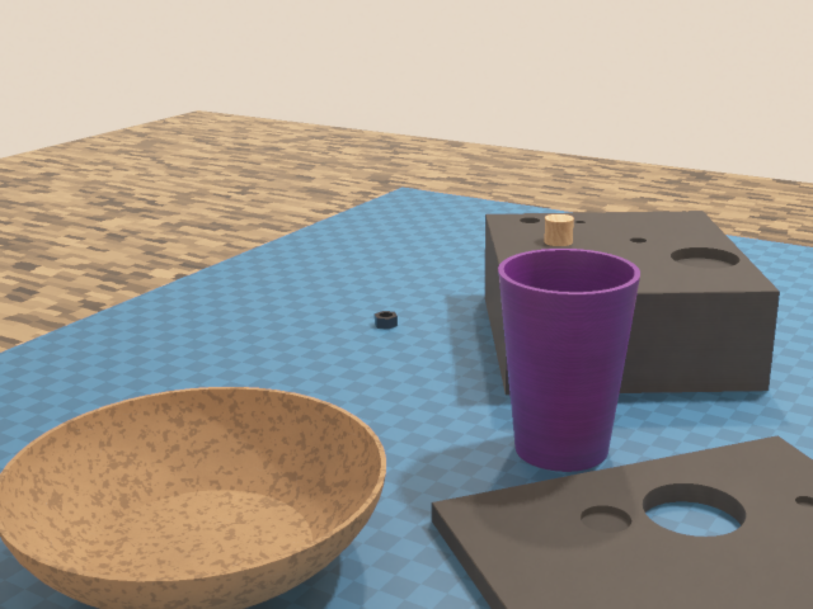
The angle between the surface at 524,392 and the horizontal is 84°.
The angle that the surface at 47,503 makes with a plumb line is 41°.
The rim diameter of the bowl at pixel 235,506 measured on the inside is 181 mm.
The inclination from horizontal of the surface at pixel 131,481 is 40°.
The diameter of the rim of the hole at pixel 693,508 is 51 mm.
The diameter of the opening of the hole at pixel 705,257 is 46 mm.
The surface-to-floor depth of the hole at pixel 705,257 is 8 mm.
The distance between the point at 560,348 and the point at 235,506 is 192 mm.
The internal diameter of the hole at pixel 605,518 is 26 mm.
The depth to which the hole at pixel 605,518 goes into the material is 4 mm.
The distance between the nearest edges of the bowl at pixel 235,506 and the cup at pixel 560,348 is 93 mm.
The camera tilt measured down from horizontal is 21°.
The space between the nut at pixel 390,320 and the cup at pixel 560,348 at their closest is 188 mm.
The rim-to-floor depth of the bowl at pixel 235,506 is 45 mm.
